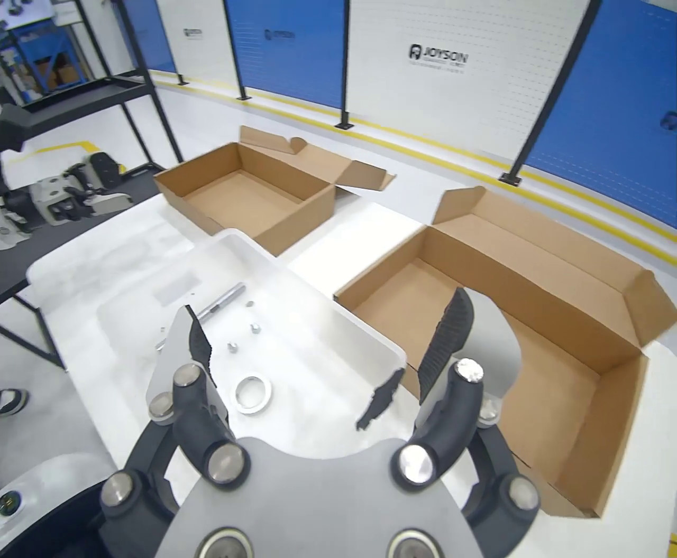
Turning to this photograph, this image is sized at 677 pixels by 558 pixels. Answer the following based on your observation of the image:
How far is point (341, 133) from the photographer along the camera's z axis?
6.317 ft

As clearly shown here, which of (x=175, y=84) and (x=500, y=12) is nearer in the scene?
(x=500, y=12)

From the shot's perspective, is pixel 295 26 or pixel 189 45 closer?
pixel 295 26

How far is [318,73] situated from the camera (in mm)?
1851

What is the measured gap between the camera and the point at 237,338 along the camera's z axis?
34.7 centimetres

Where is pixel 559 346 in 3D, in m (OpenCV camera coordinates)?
(0.317, 0.104, 0.337)

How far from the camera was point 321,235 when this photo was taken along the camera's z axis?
0.476 metres

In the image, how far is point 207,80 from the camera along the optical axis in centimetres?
247.5

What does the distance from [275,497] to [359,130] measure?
2.165 meters

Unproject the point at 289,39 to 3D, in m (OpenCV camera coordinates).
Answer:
(-0.325, -1.740, 1.792)

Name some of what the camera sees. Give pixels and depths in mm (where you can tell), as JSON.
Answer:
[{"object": "ring", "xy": [253, 394]}, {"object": "rod", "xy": [222, 302], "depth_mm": 380}, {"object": "tray", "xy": [311, 364], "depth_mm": 326}]

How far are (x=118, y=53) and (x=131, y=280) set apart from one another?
170.28 inches

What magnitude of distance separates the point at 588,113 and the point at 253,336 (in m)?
1.800

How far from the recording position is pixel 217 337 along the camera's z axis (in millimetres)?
346

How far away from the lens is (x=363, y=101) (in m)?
1.791

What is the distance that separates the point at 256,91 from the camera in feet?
7.422

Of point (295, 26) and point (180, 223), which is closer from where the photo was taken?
point (180, 223)

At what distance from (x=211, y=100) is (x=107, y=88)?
2288 mm
